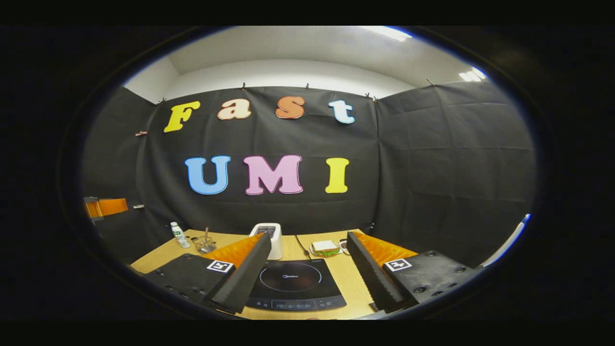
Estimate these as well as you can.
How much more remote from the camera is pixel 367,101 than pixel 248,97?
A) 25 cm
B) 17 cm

B

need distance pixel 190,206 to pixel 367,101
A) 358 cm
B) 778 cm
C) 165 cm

C

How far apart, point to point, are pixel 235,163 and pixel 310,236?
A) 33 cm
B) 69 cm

B

